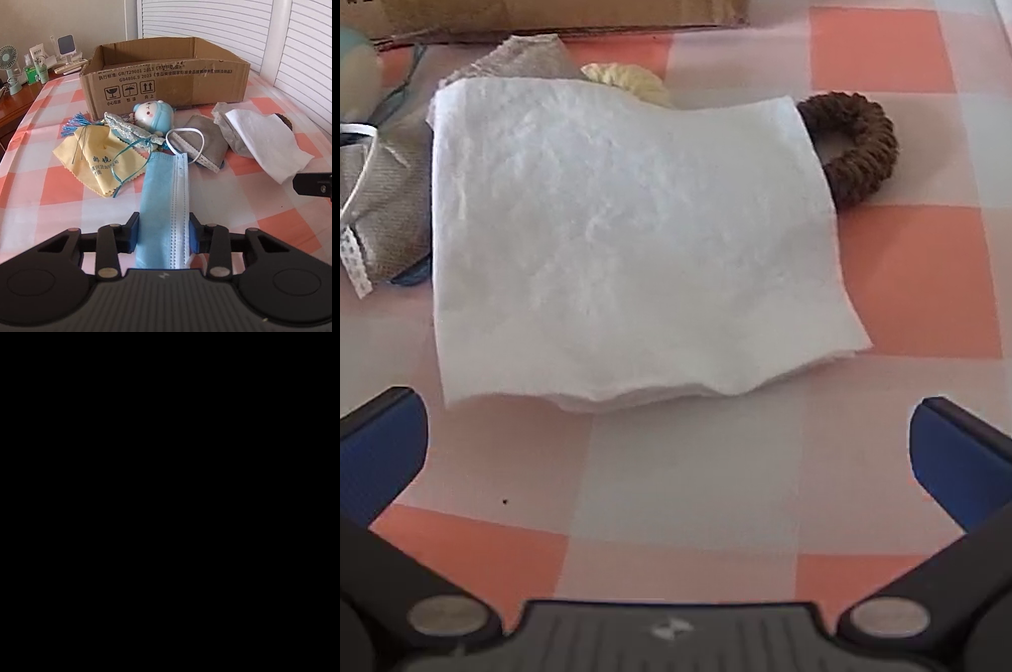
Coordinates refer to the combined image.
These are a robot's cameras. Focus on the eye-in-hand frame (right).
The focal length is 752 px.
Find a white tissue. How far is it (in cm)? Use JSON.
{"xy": [627, 240], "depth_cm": 20.7}
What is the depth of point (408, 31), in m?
0.305
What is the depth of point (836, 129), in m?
0.252
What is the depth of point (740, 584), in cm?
16.3
